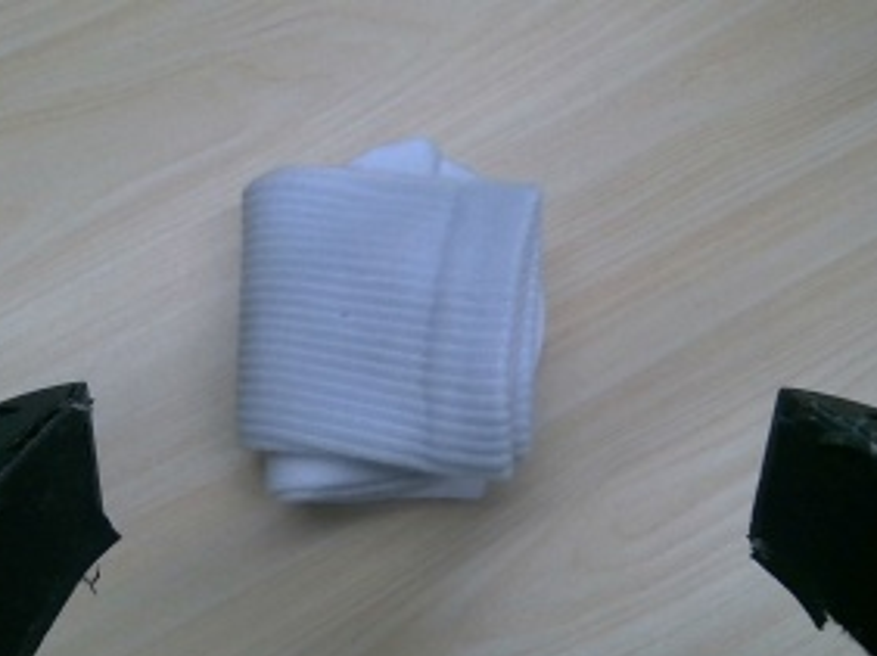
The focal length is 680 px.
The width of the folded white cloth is 2.9 inches.
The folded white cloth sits 6.2 inches from the camera.
